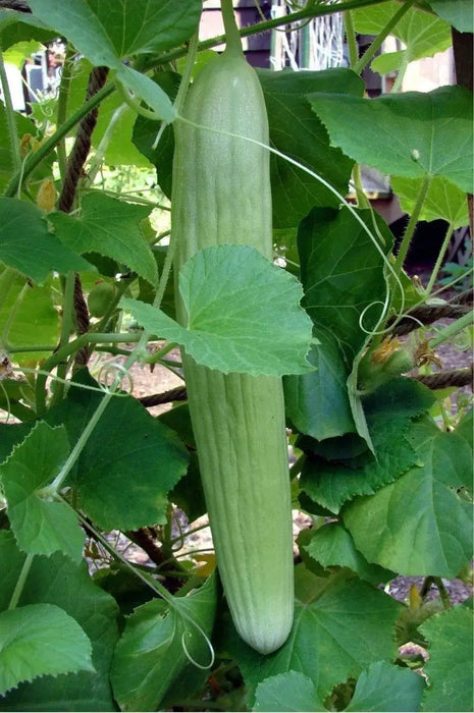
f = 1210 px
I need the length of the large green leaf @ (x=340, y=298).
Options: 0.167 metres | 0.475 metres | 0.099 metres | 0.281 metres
0.167 metres
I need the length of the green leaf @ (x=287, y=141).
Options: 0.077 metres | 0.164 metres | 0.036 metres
0.164 metres
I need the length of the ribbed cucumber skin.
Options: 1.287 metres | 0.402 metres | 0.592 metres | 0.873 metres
0.402 metres
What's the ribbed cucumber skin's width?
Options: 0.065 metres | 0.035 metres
0.065 metres
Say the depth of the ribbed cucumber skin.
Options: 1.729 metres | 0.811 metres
0.811 metres
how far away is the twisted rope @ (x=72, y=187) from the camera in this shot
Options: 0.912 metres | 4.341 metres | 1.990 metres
0.912 metres
